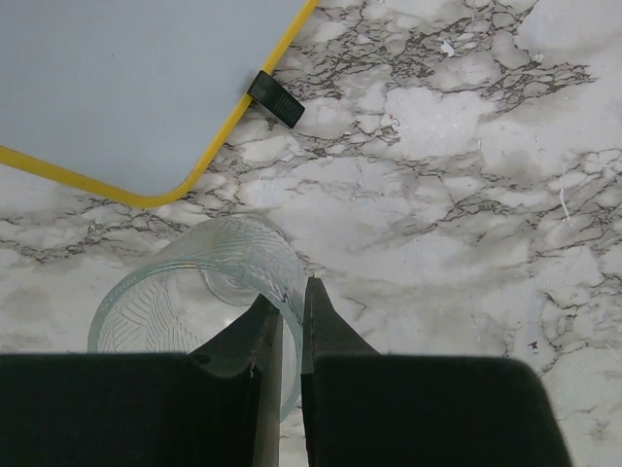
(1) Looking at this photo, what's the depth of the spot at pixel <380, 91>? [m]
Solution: It's 0.219 m away.
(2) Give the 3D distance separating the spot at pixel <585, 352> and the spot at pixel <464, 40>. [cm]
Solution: Around 21.8 cm, point to point.
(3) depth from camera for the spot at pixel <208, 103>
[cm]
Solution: Around 17.9 cm.
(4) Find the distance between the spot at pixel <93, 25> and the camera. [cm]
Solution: Maybe 13.1 cm.
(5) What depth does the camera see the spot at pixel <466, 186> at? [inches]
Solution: It's roughly 9.1 in from the lens.
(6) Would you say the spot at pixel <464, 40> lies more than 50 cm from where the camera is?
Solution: no
